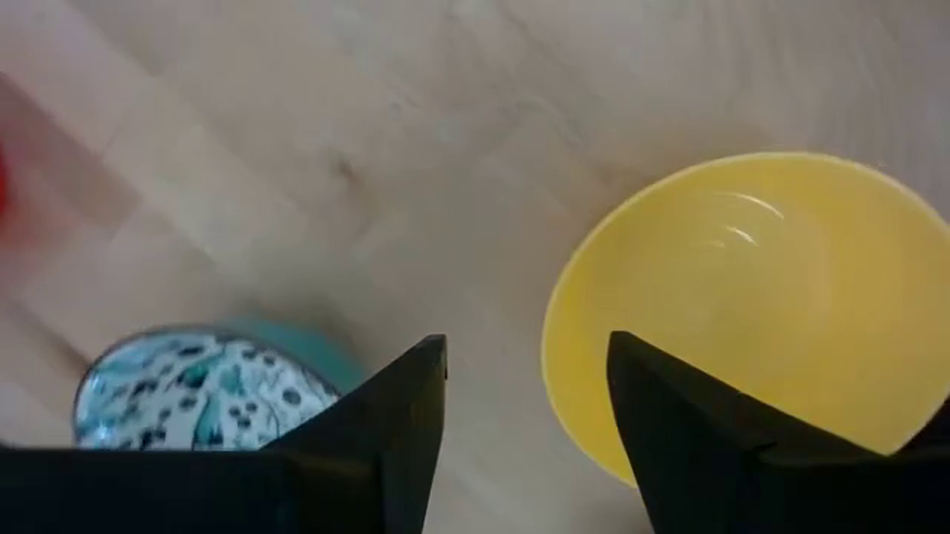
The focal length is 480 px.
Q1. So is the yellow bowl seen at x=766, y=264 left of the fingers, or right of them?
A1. Right for the yellow bowl seen at x=766, y=264.

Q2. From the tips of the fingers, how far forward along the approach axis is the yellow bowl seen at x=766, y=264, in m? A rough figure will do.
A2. Around 0.06 m to go.

